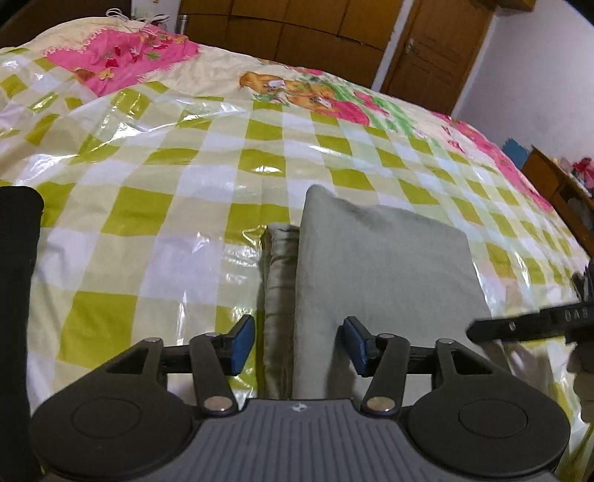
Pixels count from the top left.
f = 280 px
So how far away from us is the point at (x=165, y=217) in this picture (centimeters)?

Depth: 21.6cm.

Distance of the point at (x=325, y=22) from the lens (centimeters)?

Roughly 153.0cm.

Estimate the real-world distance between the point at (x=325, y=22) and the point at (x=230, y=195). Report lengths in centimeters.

About 215.4cm, straight-line.

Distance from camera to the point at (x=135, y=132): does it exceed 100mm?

Yes

